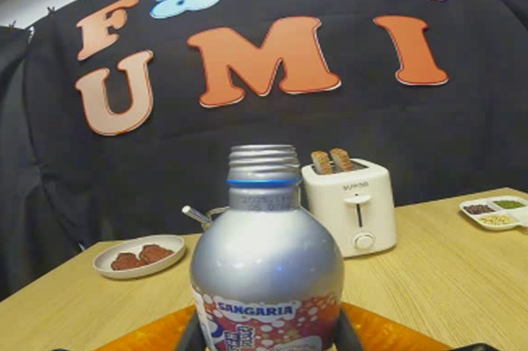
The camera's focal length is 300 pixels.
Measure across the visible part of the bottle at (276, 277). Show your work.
True size ~ 5.8 cm
Endpoints: (190, 277), (342, 277)
Size in the image = 342 - 190 = 152 px
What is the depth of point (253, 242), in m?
0.102
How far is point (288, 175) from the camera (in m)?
0.106
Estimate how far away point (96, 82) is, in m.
0.662
